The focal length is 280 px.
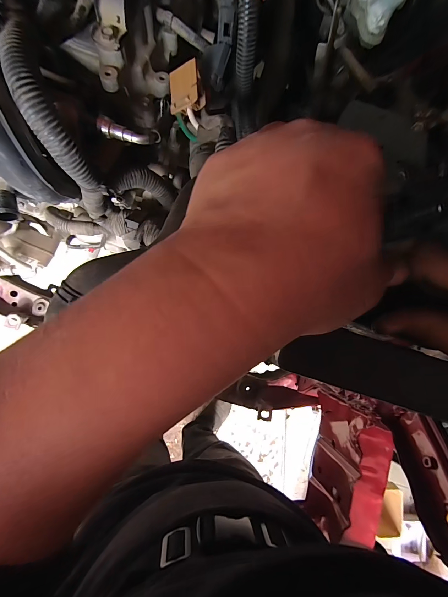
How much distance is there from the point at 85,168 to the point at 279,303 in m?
0.224

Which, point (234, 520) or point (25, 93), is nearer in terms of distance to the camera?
point (25, 93)

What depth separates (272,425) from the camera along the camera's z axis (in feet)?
4.401

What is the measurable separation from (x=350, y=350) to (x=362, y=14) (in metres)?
0.351

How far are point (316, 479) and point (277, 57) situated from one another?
2.139ft

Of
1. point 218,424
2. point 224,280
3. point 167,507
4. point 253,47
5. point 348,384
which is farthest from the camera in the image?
point 218,424

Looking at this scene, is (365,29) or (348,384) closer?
(348,384)

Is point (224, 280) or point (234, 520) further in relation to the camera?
point (234, 520)

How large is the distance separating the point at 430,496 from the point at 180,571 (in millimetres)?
249

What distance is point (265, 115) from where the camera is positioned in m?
0.355

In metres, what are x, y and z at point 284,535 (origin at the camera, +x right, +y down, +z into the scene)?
(0.061, 0.240, 0.281)

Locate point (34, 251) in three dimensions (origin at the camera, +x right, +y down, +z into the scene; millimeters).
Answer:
(-409, -101, 598)

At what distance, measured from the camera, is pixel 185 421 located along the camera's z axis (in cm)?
129.5

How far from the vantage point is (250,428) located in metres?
1.315

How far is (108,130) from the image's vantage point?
9.70 inches

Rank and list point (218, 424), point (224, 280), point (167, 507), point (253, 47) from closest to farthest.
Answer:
point (224, 280)
point (253, 47)
point (167, 507)
point (218, 424)

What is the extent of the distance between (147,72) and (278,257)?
0.291 metres

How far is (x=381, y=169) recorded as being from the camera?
12.1 centimetres

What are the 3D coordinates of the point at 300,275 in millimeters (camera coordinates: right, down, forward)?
(29, -8, 105)

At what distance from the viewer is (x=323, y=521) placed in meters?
0.473

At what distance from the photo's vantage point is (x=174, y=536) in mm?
274

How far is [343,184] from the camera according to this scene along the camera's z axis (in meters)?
0.116

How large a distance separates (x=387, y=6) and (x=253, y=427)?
1.384m
